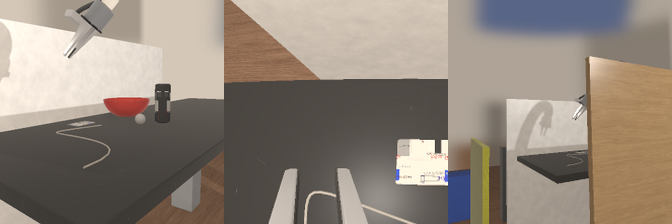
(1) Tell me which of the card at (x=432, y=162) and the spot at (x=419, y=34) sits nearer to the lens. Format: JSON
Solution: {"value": "card at (x=432, y=162)"}
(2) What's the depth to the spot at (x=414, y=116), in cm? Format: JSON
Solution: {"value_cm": 33.1}
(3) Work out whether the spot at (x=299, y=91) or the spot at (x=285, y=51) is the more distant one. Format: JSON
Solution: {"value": "spot at (x=285, y=51)"}
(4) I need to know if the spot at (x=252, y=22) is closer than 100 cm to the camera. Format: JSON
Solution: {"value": false}
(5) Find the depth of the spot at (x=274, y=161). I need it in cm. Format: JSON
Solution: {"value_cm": 37.0}
